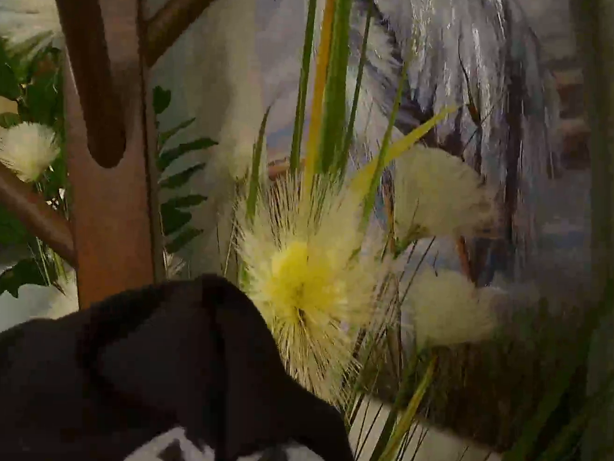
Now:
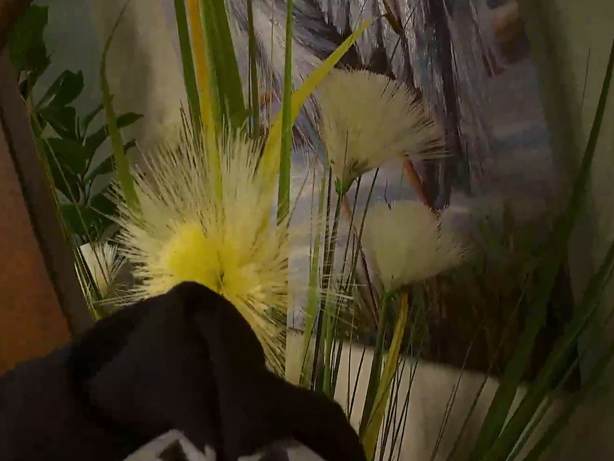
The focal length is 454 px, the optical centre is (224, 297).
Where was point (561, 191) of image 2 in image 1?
[593, 292]
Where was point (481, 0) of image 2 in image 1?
[555, 109]
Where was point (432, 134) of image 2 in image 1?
[488, 217]
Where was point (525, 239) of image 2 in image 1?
[553, 329]
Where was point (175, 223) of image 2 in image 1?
[286, 240]
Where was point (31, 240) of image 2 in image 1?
[144, 228]
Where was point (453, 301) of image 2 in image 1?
[476, 373]
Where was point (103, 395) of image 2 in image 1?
moved
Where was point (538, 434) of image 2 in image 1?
out of view
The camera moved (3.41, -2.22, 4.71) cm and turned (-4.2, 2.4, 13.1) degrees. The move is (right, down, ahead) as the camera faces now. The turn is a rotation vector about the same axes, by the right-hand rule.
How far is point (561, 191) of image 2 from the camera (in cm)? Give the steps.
Same point in image 1: (593, 292)
Lens distortion: too large to triangulate
Depth ≈ 39.4 cm
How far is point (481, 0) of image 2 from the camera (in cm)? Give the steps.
Same point in image 1: (555, 109)
Lens distortion: too large to triangulate
Depth ≈ 39.0 cm
